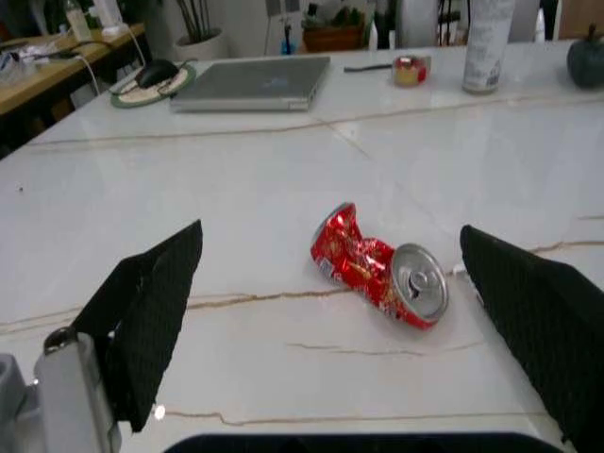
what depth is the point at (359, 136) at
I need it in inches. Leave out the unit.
18.8
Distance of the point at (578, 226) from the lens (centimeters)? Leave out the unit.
30.5
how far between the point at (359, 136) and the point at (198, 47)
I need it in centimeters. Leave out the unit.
201.8
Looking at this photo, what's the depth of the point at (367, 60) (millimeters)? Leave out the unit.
676
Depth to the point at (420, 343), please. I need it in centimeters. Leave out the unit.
25.3
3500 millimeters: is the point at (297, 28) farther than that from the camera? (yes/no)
no
